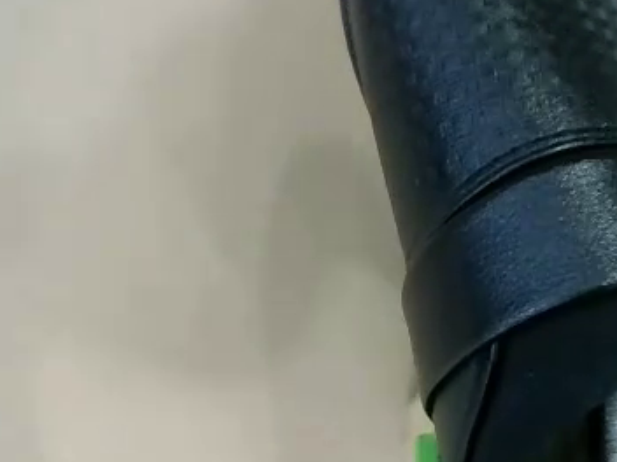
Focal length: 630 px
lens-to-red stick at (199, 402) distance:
Can't see any red stick
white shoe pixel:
Not found
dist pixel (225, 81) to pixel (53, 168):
4 inches
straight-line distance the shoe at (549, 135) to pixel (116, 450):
16 inches
